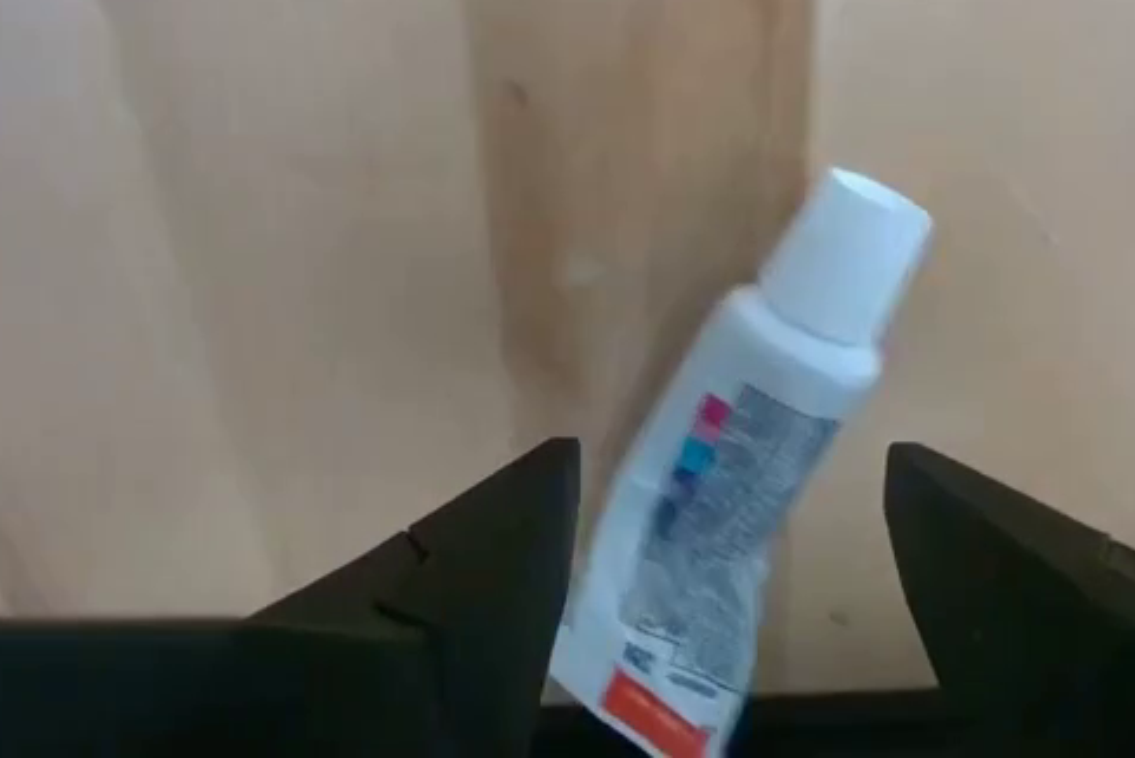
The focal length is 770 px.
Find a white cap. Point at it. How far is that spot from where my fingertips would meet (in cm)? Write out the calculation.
Where the fingertips would meet: at (748, 471), depth ≈ 10.9 cm
White cap: at (836, 272), depth ≈ 9.3 cm
Ahead = object depth - fingertip depth = 9.3 - 10.9 = -1.6 cm
Right of the fingertips ≈ 0.9 cm
Down from the fingertips ≈ -2.7 cm
Total distance = √(ahead² + right² + down²) = √((-1.6)² + 0.9² + (-2.7)²) = 3.3 cm
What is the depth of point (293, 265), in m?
0.112
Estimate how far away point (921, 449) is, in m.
0.102
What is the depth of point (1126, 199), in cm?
11.3
